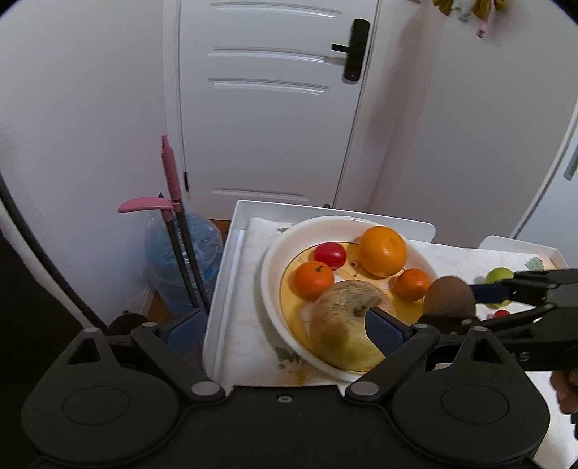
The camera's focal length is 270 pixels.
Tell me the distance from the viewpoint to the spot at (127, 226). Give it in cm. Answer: 82.7 cm
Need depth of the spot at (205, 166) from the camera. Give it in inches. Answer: 47.5 in
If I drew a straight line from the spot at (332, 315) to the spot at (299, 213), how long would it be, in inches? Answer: 6.4 in
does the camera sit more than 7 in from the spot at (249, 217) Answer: yes
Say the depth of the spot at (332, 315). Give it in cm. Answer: 18.7 cm
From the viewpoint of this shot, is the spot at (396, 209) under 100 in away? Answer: yes
